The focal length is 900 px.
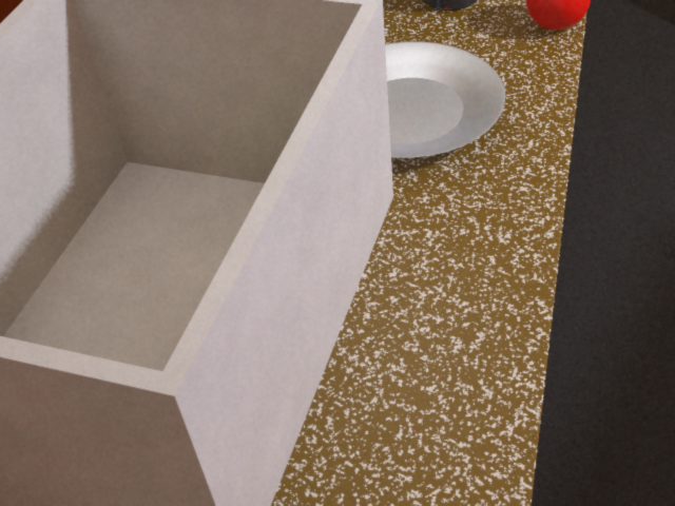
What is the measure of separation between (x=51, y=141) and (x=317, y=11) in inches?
10.76

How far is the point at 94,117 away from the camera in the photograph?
0.880m

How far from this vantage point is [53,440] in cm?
56.1

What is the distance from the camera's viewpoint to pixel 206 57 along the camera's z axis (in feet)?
2.677

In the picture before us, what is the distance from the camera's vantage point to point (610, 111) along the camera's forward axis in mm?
1971

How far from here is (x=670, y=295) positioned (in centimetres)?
159.8

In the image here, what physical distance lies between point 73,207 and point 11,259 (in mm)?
98

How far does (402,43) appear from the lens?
1030mm

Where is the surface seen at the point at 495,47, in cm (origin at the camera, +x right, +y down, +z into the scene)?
(18.5, -24.0, 104.8)

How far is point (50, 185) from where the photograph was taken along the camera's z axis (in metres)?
0.829

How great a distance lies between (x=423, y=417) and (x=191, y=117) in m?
0.375

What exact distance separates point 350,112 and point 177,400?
0.303m

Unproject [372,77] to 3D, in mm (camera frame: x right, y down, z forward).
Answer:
(29, -145, 741)

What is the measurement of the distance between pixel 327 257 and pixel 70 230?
0.996ft

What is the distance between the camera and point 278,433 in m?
0.657

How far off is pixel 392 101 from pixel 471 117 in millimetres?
93

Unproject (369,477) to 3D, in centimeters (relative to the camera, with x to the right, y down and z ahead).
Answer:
(2.4, 16.9, 67.6)

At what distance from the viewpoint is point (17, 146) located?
775 mm
